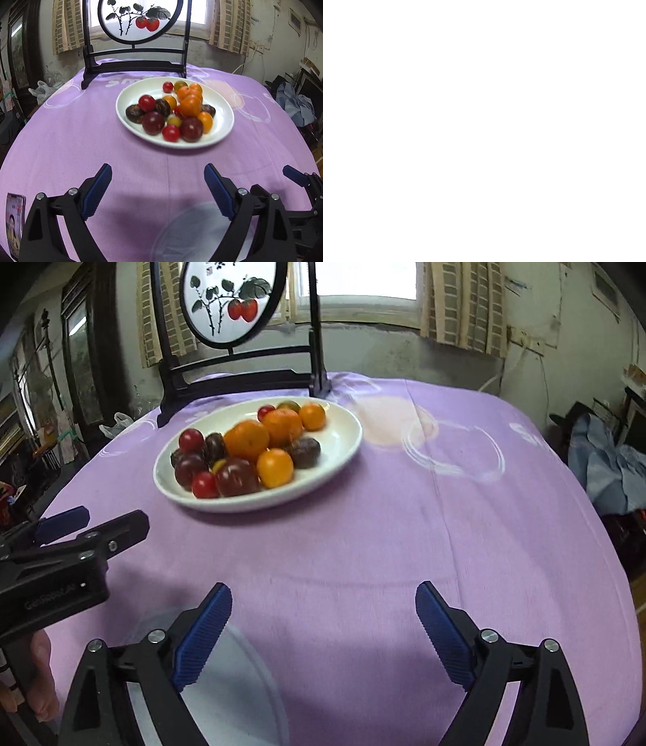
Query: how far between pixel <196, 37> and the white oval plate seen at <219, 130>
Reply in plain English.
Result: Straight line: 92.3 cm.
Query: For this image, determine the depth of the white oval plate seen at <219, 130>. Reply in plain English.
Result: Around 23.6 cm.
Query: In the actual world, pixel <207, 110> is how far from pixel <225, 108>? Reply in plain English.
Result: Roughly 6.1 cm.
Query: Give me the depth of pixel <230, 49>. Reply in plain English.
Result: Its depth is about 66.4 cm.
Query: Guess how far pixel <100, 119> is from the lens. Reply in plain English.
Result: The depth is 25.5 cm.
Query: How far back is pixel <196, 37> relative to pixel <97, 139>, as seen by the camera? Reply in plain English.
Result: Pixel <196, 37> is 56.4 cm farther back.
